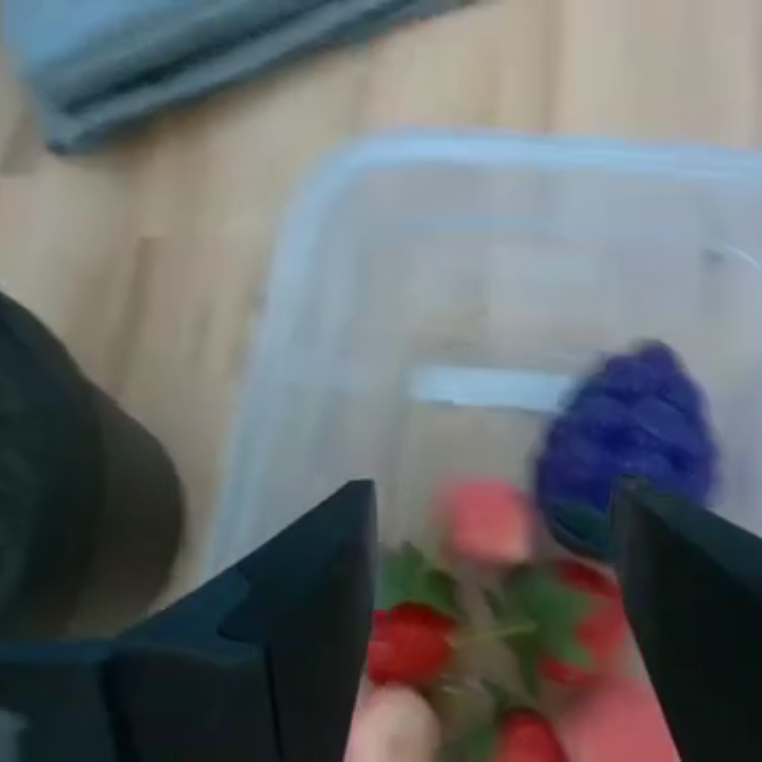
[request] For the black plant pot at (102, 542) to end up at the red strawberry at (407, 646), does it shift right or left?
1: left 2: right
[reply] 2
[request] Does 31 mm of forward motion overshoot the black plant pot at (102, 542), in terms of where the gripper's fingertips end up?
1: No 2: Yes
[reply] 1
